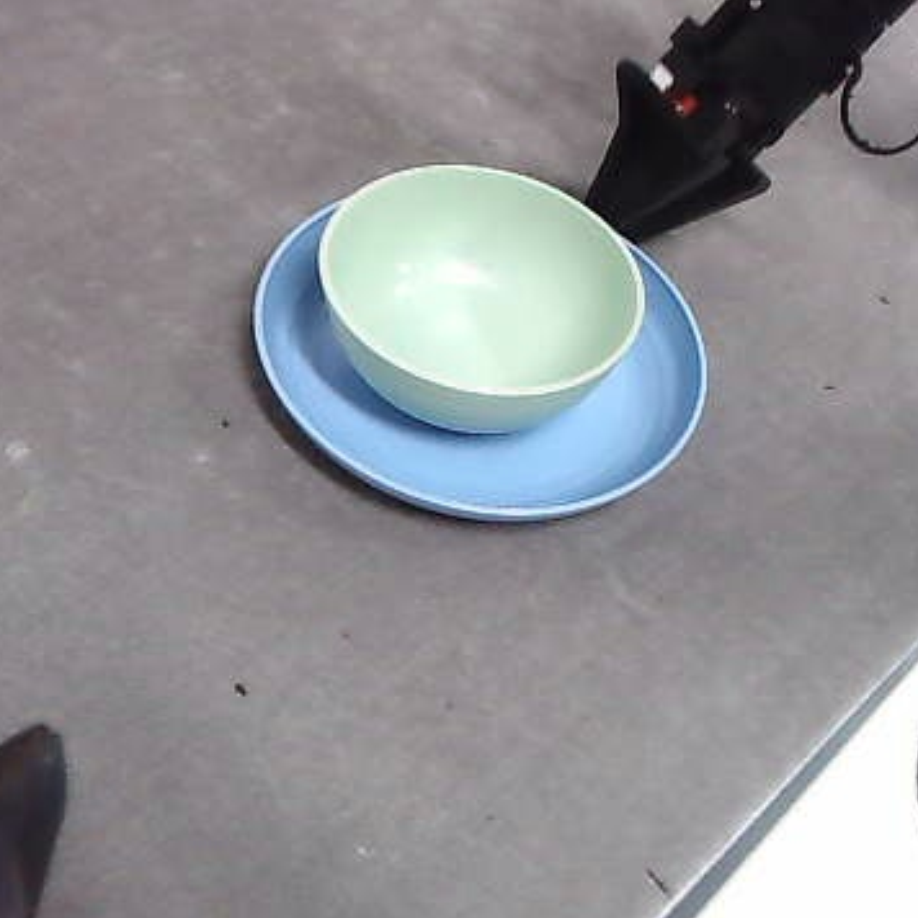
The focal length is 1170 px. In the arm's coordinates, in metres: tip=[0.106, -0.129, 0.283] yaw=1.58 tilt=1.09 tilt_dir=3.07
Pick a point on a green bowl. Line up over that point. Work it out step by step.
Green bowl: pixel (486, 300)
Where the gripper would land: below the image
Offset right in the image ≈ 0.031 m
Offset up in the image ≈ 0.364 m
Image right, in the arm's axes = (cos(yaw), sin(yaw)) = (cos(1.58), sin(1.58)) = (-0.009, 1.000)
Image up, in the arm's axes = (-sin(yaw), cos(yaw)) = (-1.000, -0.009)
Move = offset right * image right + offset up * image up = 0.031 * (-0.009, 1.000) + 0.364 * (-1.000, -0.009) = (-0.364, 0.028) m
Target = tip + move = (0.106, -0.129) + (-0.364, 0.028) = (-0.258, -0.101) m
Distance to move = sqrt((-0.364)^2 + 0.028^2) = 0.365 m
Lined up before moving (within 0.02 m)? 0.365 >= 0.02, so no
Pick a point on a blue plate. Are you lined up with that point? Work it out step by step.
Blue plate: pixel (599, 449)
Where the gripper would land: below the image
Offset right in the image ≈ 0.081 m
Offset up in the image ≈ 0.278 m
Image right, in the arm's axes = (cos(yaw), sin(yaw)) = (cos(1.58), sin(1.58)) = (-0.009, 1.000)
Image up, in the arm's axes = (-sin(yaw), cos(yaw)) = (-1.000, -0.009)
Move = offset right * image right + offset up * image up = 0.081 * (-0.009, 1.000) + 0.278 * (-1.000, -0.009) = (-0.279, 0.078) m
Target = tip + move = (0.106, -0.129) + (-0.279, 0.078) = (-0.173, -0.051) m
Distance to move = sqrt((-0.279)^2 + 0.078^2) = 0.290 m
Lined up (within 0.02 m)? 0.290 >= 0.02, so no
